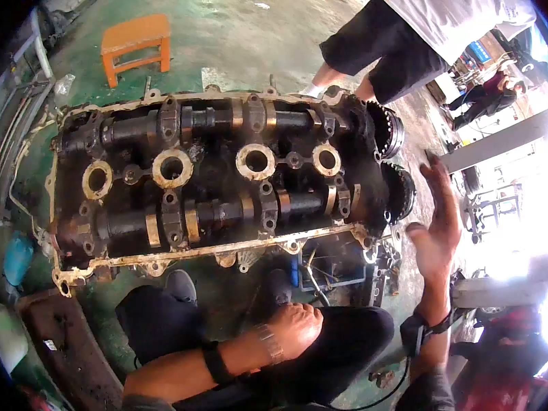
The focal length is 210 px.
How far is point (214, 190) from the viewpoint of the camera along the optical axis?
0.716 ft

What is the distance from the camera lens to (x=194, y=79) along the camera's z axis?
779 millimetres

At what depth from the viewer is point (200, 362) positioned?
0.688 ft

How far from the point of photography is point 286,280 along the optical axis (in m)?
0.734

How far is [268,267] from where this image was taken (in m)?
0.709

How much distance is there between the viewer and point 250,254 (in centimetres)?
69.0

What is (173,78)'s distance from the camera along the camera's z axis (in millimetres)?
735

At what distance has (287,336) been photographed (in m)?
0.246

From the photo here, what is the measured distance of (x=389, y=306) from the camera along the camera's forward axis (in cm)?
92.7
